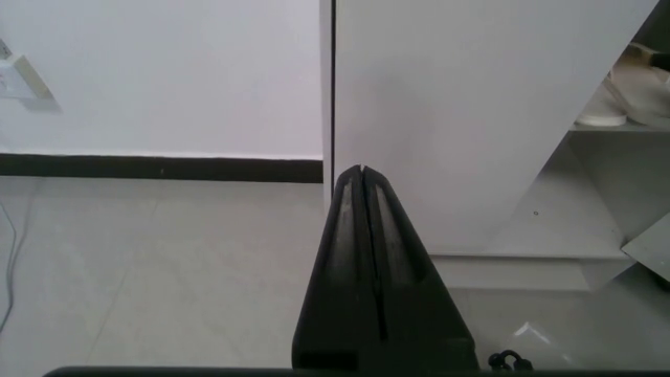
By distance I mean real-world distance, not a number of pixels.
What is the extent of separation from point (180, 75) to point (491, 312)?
25.93 inches

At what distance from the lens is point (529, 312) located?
58.3cm

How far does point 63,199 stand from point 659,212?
3.377 ft

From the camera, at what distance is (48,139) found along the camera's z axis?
2.190 feet

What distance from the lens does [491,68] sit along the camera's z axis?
275 millimetres

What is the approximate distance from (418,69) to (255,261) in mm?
471

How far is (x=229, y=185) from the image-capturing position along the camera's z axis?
0.726m

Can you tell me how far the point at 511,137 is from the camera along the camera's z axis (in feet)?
1.080

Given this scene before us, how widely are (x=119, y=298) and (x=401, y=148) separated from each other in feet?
1.818

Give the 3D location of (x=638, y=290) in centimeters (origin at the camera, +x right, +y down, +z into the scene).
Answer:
(54.6, 17.3, 60.7)

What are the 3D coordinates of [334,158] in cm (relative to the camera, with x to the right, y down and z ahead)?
(0.1, -3.6, 35.4)

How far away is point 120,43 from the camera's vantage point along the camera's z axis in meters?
0.526

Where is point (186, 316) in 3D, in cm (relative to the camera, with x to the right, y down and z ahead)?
(-24.7, 20.7, 57.3)

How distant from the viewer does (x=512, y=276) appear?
0.603m

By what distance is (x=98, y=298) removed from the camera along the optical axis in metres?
0.590

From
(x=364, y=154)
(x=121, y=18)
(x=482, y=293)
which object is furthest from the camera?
(x=482, y=293)

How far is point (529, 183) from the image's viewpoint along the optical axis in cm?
37.9

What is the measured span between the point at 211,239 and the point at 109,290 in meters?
0.191

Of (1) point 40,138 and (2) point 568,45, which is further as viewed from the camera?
(1) point 40,138

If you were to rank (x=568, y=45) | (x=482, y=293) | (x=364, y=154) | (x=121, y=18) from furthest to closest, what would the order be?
(x=482, y=293)
(x=121, y=18)
(x=364, y=154)
(x=568, y=45)

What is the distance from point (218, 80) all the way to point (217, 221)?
270mm

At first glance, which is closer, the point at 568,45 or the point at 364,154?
the point at 568,45

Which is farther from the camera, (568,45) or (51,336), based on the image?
(51,336)
